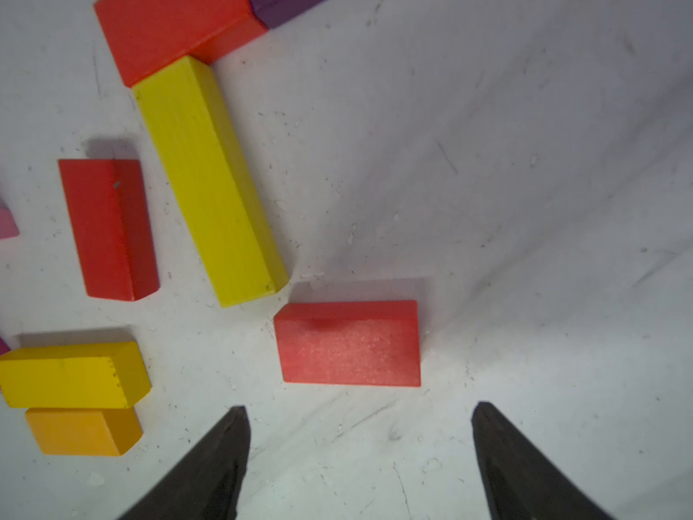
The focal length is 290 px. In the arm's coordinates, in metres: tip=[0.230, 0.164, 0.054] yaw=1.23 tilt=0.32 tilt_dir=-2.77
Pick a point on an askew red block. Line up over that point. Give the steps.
Askew red block: pixel (154, 31)
Spot straight below the gripper: (373, 372)
Error right in the image ≈ -0.082 m
Error up in the image ≈ 0.121 m
Image right, in the arm's axes = (cos(yaw), sin(yaw)) = (cos(1.23), sin(1.23)) = (0.334, 0.942)
Image up, in the arm's axes = (-sin(yaw), cos(yaw)) = (-0.942, 0.334)
Move = error right * image right + error up * image up = -0.082 * (0.334, 0.942) + 0.121 * (-0.942, 0.334) = (-0.141, -0.037) m
New position = tip + move = (0.230, 0.164) + (-0.141, -0.037) = (0.089, 0.127) m
Distance to move = sqrt((-0.141)^2 + (-0.037)^2) = 0.146 m
Lined up to begin with (within 0.02 m)? 0.146 >= 0.02, so no
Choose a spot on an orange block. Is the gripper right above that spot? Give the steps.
Orange block: pixel (67, 430)
Spot straight below the gripper: (373, 372)
Error right in the image ≈ -0.176 m
Error up in the image ≈ -0.058 m
Image right, in the arm's axes = (cos(yaw), sin(yaw)) = (cos(1.23), sin(1.23)) = (0.334, 0.942)
Image up, in the arm's axes = (-sin(yaw), cos(yaw)) = (-0.942, 0.334)
Move = error right * image right + error up * image up = -0.176 * (0.334, 0.942) + (-0.058) * (-0.942, 0.334) = (-0.004, -0.185) m
New position = tip + move = (0.230, 0.164) + (-0.004, -0.185) = (0.226, -0.021) m
Distance to move = sqrt((-0.004)^2 + (-0.185)^2) = 0.185 m
Lined up (within 0.02 m)? 0.185 >= 0.02, so no
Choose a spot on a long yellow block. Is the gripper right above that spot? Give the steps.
Long yellow block: pixel (177, 96)
Spot straight below the gripper: (373, 372)
Error right in the image ≈ -0.076 m
Error up in the image ≈ 0.100 m
Image right, in the arm's axes = (cos(yaw), sin(yaw)) = (cos(1.23), sin(1.23)) = (0.334, 0.942)
Image up, in the arm's axes = (-sin(yaw), cos(yaw)) = (-0.942, 0.334)
Move = error right * image right + error up * image up = -0.076 * (0.334, 0.942) + 0.100 * (-0.942, 0.334) = (-0.120, -0.038) m
New position = tip + move = (0.230, 0.164) + (-0.120, -0.038) = (0.110, 0.126) m
Distance to move = sqrt((-0.120)^2 + (-0.038)^2) = 0.126 m
Lined up (within 0.02 m)? 0.126 >= 0.02, so no
